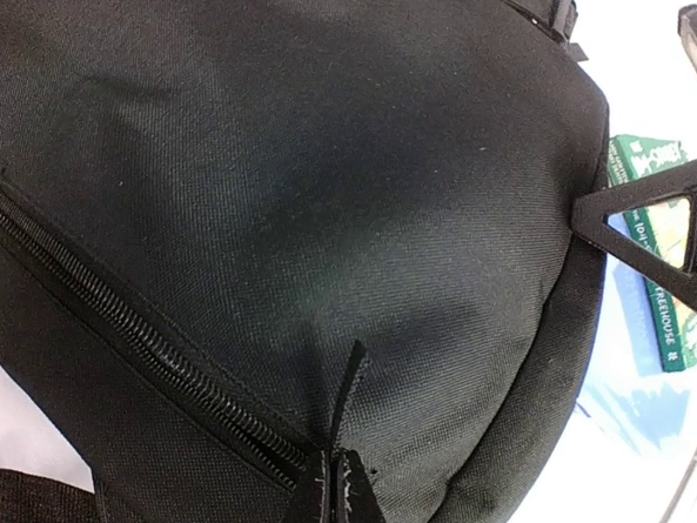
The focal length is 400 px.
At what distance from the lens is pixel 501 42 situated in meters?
0.176

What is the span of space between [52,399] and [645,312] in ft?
1.187

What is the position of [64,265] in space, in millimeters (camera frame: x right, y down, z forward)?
(-87, 1, 101)

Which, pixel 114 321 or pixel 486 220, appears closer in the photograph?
pixel 114 321

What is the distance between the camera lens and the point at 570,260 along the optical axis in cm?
16.0

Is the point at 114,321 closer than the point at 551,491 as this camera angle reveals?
Yes

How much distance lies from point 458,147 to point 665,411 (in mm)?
281

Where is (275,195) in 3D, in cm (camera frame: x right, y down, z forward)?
(-2.2, -2.0, 12.0)

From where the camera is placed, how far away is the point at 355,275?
0.119m

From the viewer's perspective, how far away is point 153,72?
0.119m

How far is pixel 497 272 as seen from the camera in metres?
0.137

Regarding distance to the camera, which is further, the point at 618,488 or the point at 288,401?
the point at 618,488

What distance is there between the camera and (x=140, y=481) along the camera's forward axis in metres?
0.098

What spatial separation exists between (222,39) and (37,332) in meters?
0.125

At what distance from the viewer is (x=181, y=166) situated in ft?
0.375

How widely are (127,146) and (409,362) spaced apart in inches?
4.43

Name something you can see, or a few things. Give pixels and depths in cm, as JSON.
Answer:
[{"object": "zip", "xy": [125, 321], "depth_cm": 10.1}]

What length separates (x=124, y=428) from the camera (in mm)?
101
